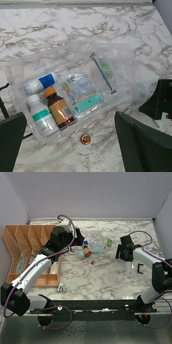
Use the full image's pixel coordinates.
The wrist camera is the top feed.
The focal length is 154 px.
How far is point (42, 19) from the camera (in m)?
0.481
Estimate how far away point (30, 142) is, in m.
0.360
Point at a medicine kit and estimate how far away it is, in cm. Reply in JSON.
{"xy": [68, 84], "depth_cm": 38.9}
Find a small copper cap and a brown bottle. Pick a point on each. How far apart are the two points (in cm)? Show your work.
Small copper cap: at (86, 138), depth: about 39.9 cm
Brown bottle: at (58, 111), depth: about 35.9 cm
Offset across the image: about 10.1 cm
Depth offset = 39.9 - 35.9 = 4.0 cm
Distance = sqrt(offset across the image^2 + depth offset^2) = sqrt(10.1^2 + 4.0^2) = 10.9 cm
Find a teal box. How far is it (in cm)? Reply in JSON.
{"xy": [87, 104], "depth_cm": 39.6}
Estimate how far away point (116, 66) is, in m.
0.517
